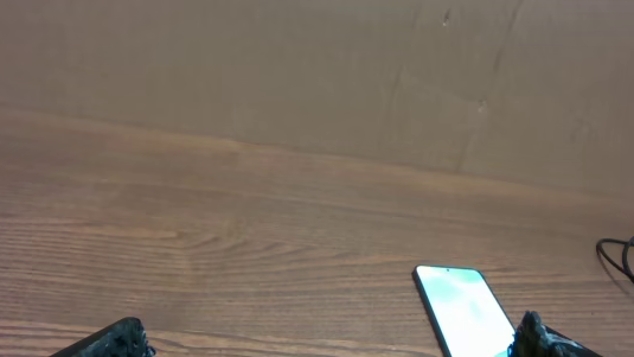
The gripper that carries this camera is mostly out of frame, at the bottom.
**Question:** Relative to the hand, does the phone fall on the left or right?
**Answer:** Right for the phone.

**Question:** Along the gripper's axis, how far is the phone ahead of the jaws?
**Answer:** Around 183 mm forward.

